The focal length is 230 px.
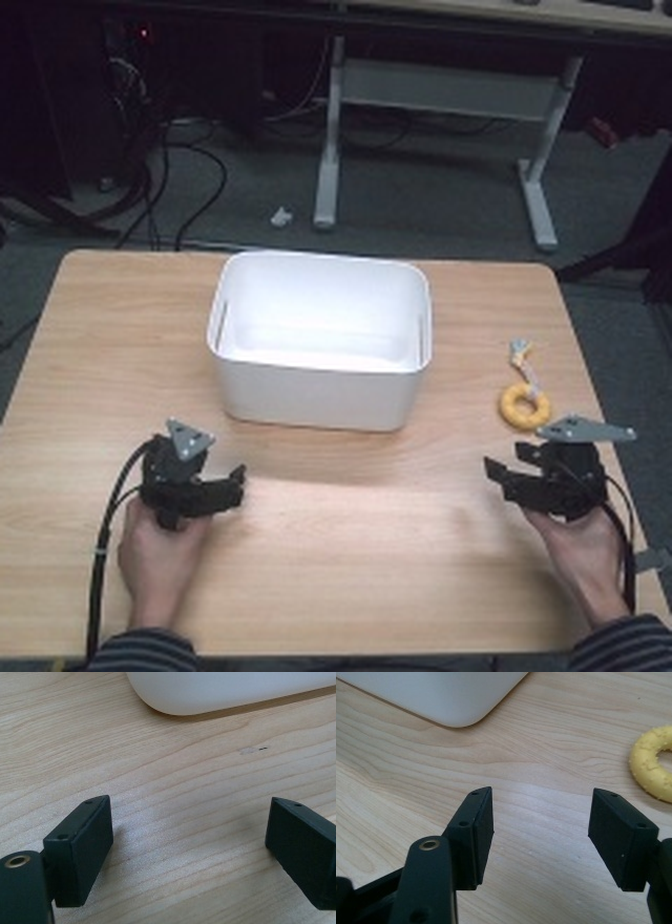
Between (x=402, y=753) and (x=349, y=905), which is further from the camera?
(x=402, y=753)

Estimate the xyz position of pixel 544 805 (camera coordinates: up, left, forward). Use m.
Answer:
(-0.006, -0.031, 0.173)

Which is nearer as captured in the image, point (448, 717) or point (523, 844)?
point (523, 844)

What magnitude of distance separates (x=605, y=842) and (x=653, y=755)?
0.368 feet

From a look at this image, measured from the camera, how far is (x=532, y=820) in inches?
6.64

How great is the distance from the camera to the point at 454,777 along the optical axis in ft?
0.648

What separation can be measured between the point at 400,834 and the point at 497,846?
0.075m

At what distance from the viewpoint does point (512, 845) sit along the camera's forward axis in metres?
0.161

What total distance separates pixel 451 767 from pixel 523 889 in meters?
0.118

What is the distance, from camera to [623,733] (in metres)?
0.198

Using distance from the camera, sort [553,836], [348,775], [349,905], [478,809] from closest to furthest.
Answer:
[349,905], [478,809], [553,836], [348,775]

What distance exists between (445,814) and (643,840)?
0.143m

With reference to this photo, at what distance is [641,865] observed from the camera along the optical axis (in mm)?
73

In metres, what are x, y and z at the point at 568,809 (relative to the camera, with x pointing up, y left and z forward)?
(-0.008, -0.049, 0.169)

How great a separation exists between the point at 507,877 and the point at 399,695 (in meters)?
0.190

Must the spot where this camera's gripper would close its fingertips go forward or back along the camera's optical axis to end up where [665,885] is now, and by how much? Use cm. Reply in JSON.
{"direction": "back", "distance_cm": 4.9}

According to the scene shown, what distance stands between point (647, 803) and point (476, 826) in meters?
0.145

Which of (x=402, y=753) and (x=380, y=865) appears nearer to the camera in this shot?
(x=380, y=865)

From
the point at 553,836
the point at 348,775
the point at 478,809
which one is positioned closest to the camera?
the point at 478,809

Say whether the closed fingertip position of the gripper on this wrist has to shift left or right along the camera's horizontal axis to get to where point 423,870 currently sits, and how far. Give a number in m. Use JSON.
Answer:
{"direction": "left", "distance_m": 0.039}

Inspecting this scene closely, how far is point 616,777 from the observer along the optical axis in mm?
177

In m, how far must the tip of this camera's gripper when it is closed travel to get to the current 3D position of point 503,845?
0.061

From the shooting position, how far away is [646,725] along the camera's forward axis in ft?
0.656

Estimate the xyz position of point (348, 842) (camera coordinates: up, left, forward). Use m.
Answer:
(-0.034, 0.116, 0.181)

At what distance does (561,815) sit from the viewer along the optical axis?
16.8cm

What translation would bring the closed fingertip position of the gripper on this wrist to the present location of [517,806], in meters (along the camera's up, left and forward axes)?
(0.000, 0.008, 0.065)

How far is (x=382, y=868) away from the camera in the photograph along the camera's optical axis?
16.7cm
